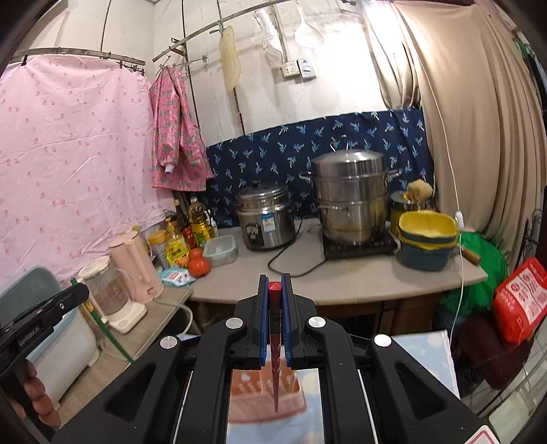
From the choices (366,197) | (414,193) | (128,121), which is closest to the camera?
(366,197)

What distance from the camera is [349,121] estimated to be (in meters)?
0.879

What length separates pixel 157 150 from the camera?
90.7cm

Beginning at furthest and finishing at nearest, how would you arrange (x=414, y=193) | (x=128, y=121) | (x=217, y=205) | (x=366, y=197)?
(x=217, y=205) > (x=128, y=121) > (x=414, y=193) > (x=366, y=197)

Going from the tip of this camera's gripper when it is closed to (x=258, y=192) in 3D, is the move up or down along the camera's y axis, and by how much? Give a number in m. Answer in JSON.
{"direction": "up", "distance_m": 0.190}

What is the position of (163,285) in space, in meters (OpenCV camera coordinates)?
(-0.441, 0.221, 0.734)

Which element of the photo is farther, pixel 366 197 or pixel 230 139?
pixel 230 139

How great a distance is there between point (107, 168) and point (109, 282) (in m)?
0.544

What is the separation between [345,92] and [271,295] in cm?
118.1

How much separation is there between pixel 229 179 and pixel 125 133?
0.654 metres

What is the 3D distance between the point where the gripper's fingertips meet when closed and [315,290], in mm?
545

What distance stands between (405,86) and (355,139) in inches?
16.13

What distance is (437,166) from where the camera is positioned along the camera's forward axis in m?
0.716

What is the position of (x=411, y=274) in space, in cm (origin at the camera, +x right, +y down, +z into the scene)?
(44.9, 14.8, 58.1)

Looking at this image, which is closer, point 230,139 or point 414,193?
point 414,193

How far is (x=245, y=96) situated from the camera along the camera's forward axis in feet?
3.390

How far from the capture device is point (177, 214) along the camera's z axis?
1042 millimetres

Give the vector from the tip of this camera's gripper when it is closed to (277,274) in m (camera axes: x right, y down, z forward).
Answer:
(0.007, 0.126, 0.628)

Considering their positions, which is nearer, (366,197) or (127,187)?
(366,197)

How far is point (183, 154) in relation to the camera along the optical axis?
1018mm

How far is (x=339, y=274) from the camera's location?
26.78 inches

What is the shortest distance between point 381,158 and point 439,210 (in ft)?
1.540

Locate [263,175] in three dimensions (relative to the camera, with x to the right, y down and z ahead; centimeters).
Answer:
(-6.0, -28.4, 109.2)

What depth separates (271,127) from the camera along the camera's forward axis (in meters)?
1.081

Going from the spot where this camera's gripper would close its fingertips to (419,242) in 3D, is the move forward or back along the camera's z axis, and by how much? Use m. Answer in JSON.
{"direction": "forward", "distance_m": 0.405}

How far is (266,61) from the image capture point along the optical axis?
92.4 cm

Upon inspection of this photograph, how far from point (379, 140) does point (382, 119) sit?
11.0 centimetres
